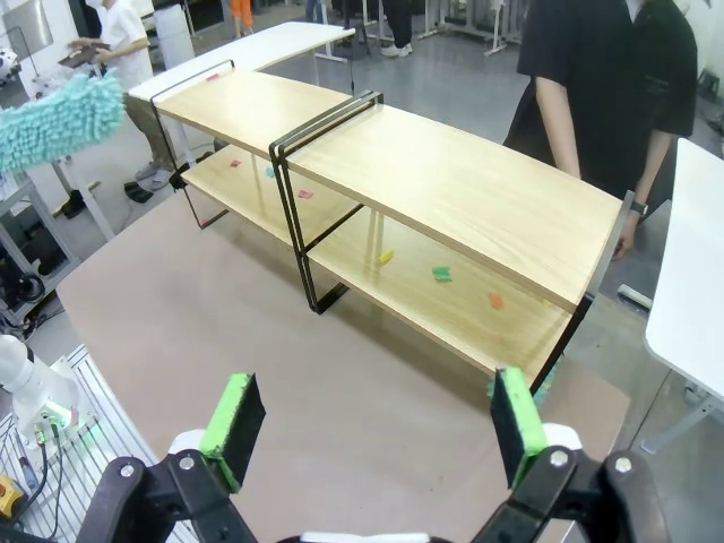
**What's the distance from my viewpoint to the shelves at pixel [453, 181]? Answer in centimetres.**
46.2 centimetres

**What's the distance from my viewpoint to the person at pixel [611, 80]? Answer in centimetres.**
70.7 centimetres

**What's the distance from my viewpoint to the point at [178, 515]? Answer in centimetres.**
8.7 centimetres

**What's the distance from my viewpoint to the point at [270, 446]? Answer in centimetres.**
60.3 centimetres

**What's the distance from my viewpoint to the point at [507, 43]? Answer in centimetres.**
416.8 centimetres

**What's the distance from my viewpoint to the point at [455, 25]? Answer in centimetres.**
441.1 centimetres

